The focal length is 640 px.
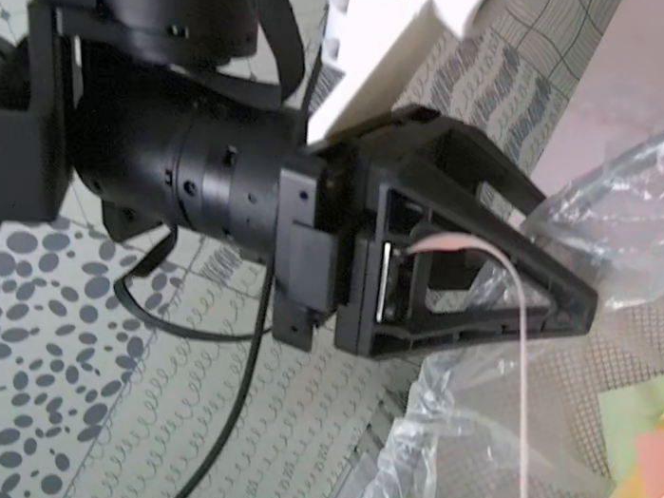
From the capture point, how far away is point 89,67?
0.270 meters

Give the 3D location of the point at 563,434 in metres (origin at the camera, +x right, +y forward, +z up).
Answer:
(0.092, 0.238, -0.069)

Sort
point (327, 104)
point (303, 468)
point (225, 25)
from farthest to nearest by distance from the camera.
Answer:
point (303, 468), point (225, 25), point (327, 104)

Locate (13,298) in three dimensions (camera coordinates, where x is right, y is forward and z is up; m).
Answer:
(-0.254, 0.641, -0.041)

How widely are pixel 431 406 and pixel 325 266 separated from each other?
0.194ft

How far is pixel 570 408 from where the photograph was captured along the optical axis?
0.236 metres

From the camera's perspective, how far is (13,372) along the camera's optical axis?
659 mm

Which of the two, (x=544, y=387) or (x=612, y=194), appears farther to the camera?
(x=544, y=387)

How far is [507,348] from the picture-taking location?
0.225 meters

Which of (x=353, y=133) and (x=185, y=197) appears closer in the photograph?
(x=353, y=133)

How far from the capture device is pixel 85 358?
0.672m

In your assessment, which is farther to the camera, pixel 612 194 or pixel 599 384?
pixel 599 384

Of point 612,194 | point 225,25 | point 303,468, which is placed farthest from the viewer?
point 303,468

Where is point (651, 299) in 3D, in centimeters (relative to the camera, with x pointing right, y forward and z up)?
(11.7, 21.3, -1.7)

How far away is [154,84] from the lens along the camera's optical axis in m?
0.267

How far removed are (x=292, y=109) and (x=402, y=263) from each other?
72 millimetres

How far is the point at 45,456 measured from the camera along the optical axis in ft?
2.258

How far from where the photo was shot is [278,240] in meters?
0.220

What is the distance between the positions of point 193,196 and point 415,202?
0.092m

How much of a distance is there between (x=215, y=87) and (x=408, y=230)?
0.098 metres

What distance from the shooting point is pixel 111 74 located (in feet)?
0.892

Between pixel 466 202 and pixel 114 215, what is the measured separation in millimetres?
159

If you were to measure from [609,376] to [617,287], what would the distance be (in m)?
0.048
